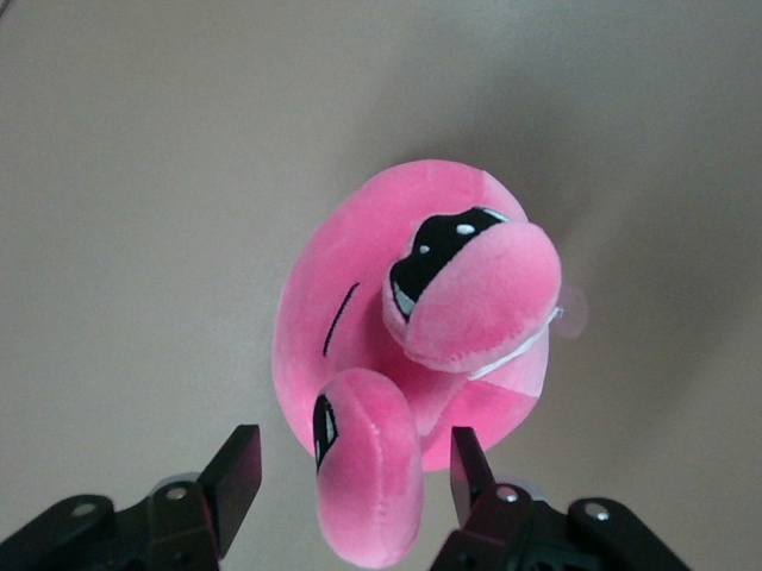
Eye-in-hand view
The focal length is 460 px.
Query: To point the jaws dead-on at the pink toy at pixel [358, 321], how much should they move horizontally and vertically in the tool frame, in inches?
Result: 0.0 inches right and 1.9 inches up in the tool frame.
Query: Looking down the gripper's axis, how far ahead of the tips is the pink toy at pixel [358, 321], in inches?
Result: 1.0 inches or so.
